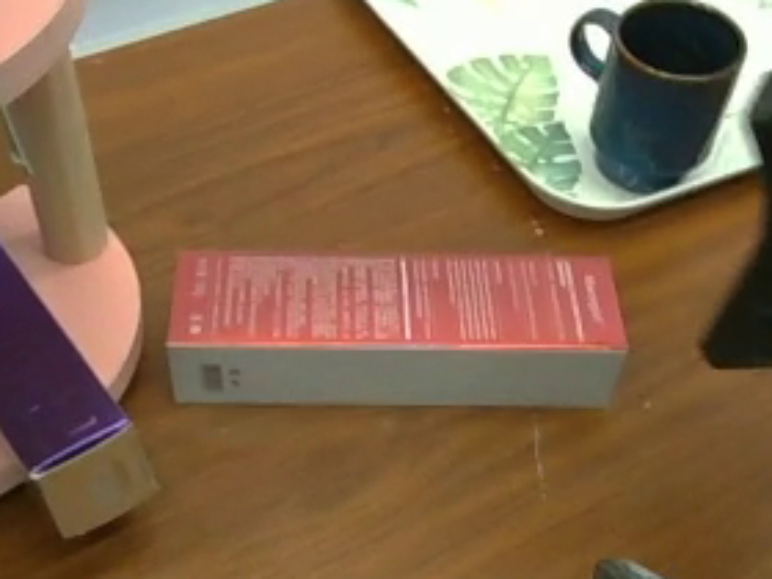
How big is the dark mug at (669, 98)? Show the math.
Actual size ~ 8.7 cm
Edges: (647, 0), (687, 171)
Size in the image = sqrt((687 - 647)**2 + (171 - 0)**2) = 176 px
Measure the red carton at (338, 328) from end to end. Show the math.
Actual size ~ 19.2 cm
Edges: (172, 327), (624, 332)
Size in the image = sqrt((624 - 172)**2 + (332 - 327)**2) = 452 px
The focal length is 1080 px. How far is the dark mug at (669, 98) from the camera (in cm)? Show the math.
Depth = focal length * actual size / size in the image = 1080 * 8.7 / 176 = 53.4 cm
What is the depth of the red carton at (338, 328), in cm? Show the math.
Depth = focal length * actual size / size in the image = 1080 * 19.2 / 452 = 45.9 cm
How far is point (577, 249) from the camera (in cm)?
54.4
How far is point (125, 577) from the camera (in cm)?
42.6
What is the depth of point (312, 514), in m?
0.446
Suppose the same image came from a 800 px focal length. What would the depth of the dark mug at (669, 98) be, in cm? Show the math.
Depth = focal length * actual size / size in the image = 800 * 8.7 / 176 = 39.5 cm
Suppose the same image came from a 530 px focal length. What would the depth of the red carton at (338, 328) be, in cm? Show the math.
Depth = focal length * actual size / size in the image = 530 * 19.2 / 452 = 22.5 cm
